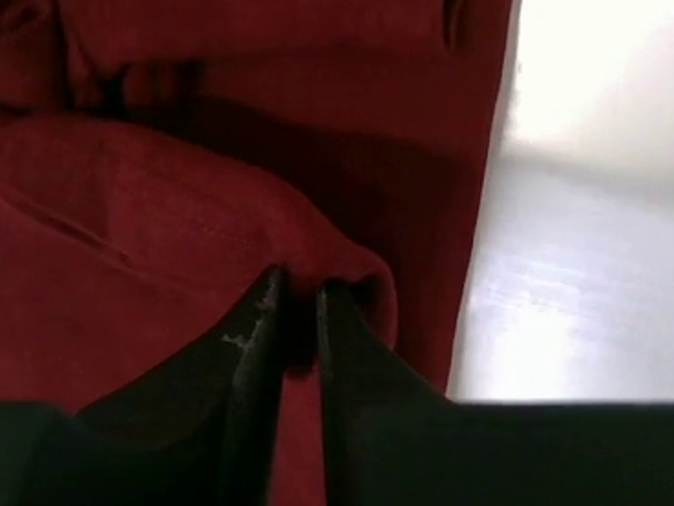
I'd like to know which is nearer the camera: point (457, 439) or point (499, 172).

Point (457, 439)

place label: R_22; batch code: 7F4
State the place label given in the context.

R_22

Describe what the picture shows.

A close-up shows dark gripper fingers at a fold in a dark red cloth, with a bright white surface to the right.

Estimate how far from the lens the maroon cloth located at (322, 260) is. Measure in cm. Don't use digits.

Fifteen centimetres

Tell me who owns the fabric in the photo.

I can't tell who owns the fabric from the photo.

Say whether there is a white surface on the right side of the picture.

Yes, there is.

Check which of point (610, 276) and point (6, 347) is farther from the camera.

Point (6, 347)

